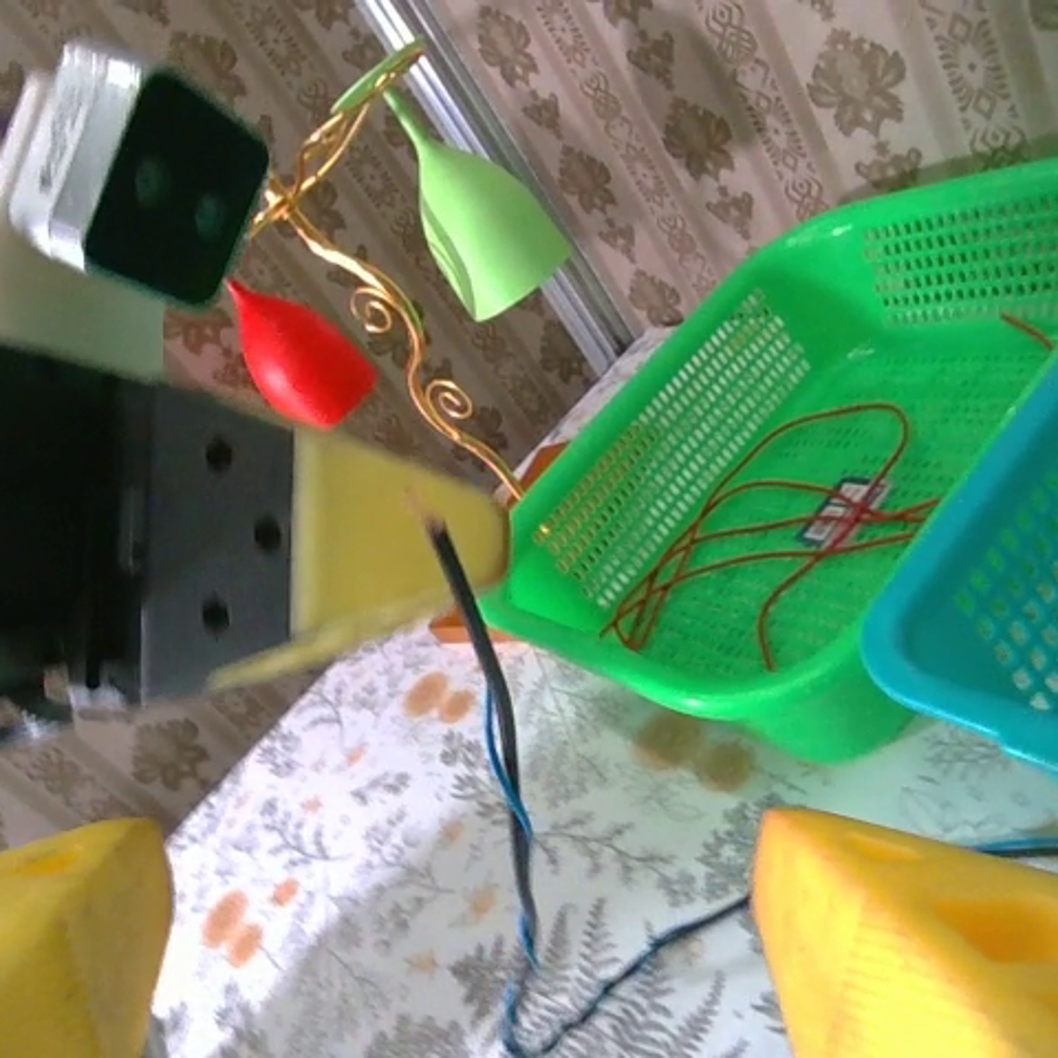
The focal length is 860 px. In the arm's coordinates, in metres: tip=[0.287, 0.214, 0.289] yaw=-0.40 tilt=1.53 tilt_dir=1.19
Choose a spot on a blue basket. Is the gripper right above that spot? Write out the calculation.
Blue basket: pixel (1006, 629)
Spot straight below the gripper: below the picture
Gap right in the picture ≈ 0.110 m
Gap up in the picture ≈ 0.190 m
Picture right, in the arm's axes = (cos(yaw), sin(yaw)) = (cos(-0.40), sin(-0.40)) = (0.921, -0.389)
Picture up, in the arm's axes = (-sin(yaw), cos(yaw)) = (0.389, 0.921)
Move = gap right × picture right + gap up × picture up = 0.110 × (0.921, -0.389) + 0.190 × (0.389, 0.921) = (0.175, 0.132) m
Target = tip + move = (0.287, 0.214) + (0.175, 0.132) = (0.462, 0.346) m
Length of the move = √(0.175² + 0.132²) = 0.219 m
Lined up (within 0.02 m)? 0.219 ≥ 0.02, so no
